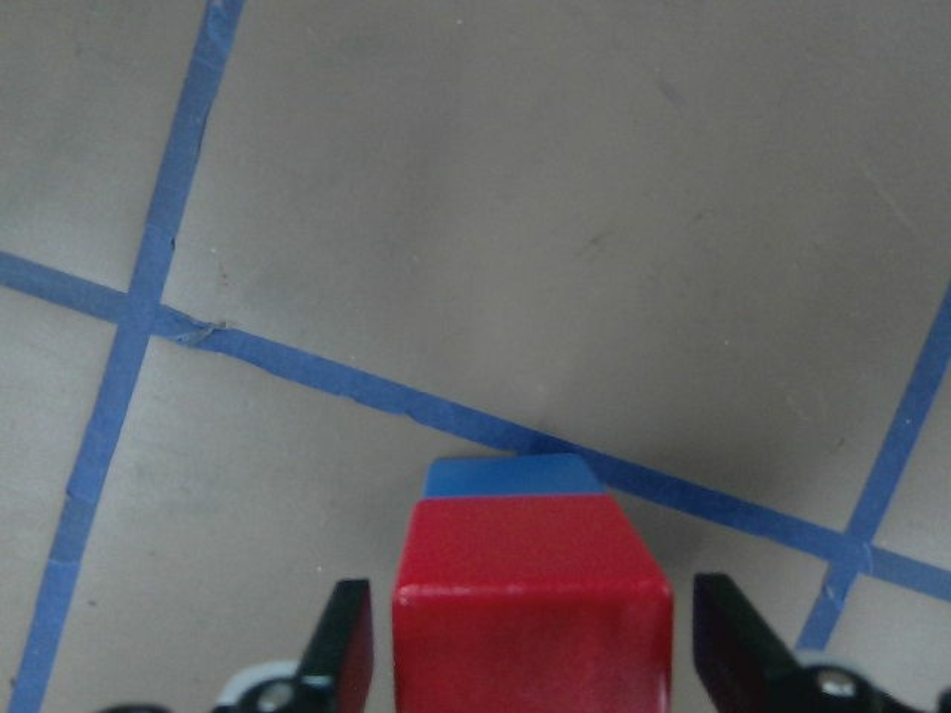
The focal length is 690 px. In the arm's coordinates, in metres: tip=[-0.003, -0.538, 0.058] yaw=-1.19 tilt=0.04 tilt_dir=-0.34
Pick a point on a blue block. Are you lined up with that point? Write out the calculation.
Blue block: at (514, 474)
Where the gripper would land: (530, 609)
Gap right in the image ≈ -0.001 m
Gap up in the image ≈ 0.023 m
Image right, in the arm's axes = (cos(yaw), sin(yaw)) = (cos(-1.19), sin(-1.19)) = (0.372, -0.928)
Image up, in the arm's axes = (-sin(yaw), cos(yaw)) = (0.928, 0.372)
Move = gap right · image right + gap up · image up = -0.001 · (0.372, -0.928) + 0.023 · (0.928, 0.372) = (0.021, 0.009) m
Target = tip + move = (-0.003, -0.538) + (0.021, 0.009) = (0.018, -0.529) m
Distance to move = √(0.021² + 0.009²) = 0.023 m
Lined up (within 0.02 m)? 0.023 ≥ 0.02, so no
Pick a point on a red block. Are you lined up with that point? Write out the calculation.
Red block: at (529, 624)
Where the gripper would land: (530, 609)
Gap right in the image ≈ -0.003 m
Gap up in the image ≈ 0.012 m, ignoring height (the point only appears below the landing spot because of the viewpoint)
Image right, in the arm's axes = (cos(yaw), sin(yaw)) = (cos(-1.19), sin(-1.19)) = (0.372, -0.928)
Image up, in the arm's axes = (-sin(yaw), cos(yaw)) = (0.928, 0.372)
Move = gap right · image right + gap up · image up = -0.003 · (0.372, -0.928) + 0.012 · (0.928, 0.372) = (0.010, 0.007) m
Target = tip + move = (-0.003, -0.538) + (0.010, 0.007) = (0.007, -0.531) m
Distance to move = √(0.010² + 0.007²) = 0.012 m
Lined up (within 0.02 m)? 0.012 < 0.02, so yes
